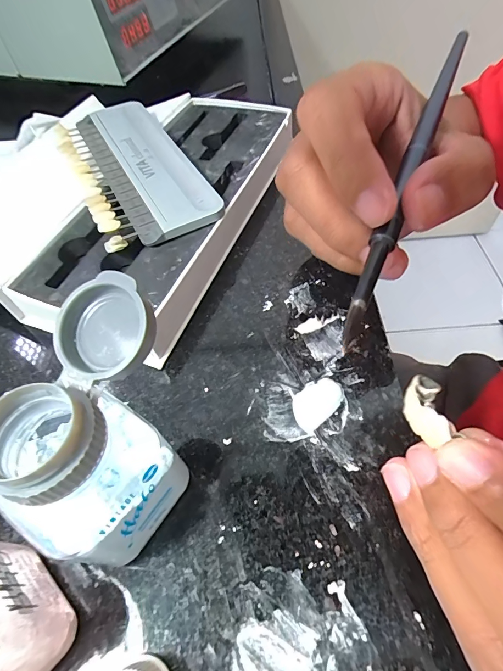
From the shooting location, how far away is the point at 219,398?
16.4cm

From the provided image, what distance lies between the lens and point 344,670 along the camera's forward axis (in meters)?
0.109

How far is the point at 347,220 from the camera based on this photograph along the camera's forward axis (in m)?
0.126

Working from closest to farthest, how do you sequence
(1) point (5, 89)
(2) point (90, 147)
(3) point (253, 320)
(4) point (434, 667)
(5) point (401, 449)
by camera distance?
(4) point (434, 667), (5) point (401, 449), (3) point (253, 320), (2) point (90, 147), (1) point (5, 89)

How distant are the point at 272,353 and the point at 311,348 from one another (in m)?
0.019

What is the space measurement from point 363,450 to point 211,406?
67 mm

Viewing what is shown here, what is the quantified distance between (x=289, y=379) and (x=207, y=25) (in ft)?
1.707

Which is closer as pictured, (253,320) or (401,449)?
(401,449)

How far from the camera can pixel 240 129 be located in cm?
25.6

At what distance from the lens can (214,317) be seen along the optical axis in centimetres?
19.0

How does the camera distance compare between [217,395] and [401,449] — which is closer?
[401,449]

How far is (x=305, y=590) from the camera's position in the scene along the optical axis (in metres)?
0.121

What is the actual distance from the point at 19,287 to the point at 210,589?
6.37 inches

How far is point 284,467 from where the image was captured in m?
0.145

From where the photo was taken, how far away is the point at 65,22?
34.1cm

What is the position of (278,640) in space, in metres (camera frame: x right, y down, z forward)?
(0.008, 0.097, 0.114)

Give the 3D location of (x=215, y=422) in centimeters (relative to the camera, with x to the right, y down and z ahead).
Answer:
(-1.6, 3.8, 15.8)

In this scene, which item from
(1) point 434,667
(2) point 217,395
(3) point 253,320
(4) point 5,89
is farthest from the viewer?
(4) point 5,89

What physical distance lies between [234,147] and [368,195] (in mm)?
157

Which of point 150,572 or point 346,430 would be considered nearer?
point 150,572

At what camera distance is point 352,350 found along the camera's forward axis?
0.567ft

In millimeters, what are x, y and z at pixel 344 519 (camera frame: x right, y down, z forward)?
(34, 68, 133)

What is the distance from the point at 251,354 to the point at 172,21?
1.464 ft
